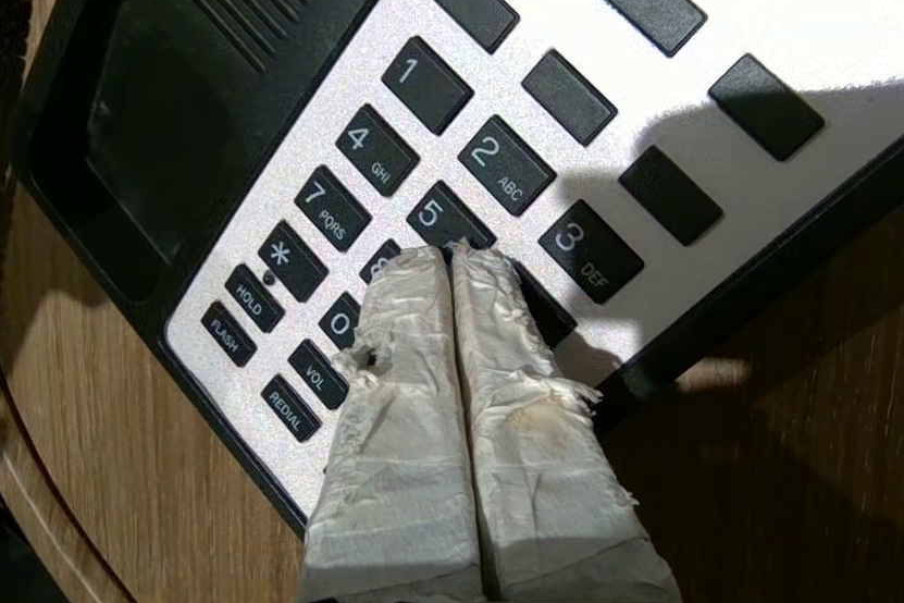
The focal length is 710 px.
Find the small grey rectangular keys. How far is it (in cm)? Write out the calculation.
Location: (383, 152)
Endpoints: (349, 123), (404, 179)
Size in pixels = √((404 − 349)² + (179 − 123)²) = 78 px
Real size ≈ 1.6 cm
Depth = focal length × real size / size in pixels = 710 × 1.6 / 78 = 14.6 cm
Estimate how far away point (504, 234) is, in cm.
12.8
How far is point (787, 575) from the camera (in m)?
0.156
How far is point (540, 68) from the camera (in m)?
0.117
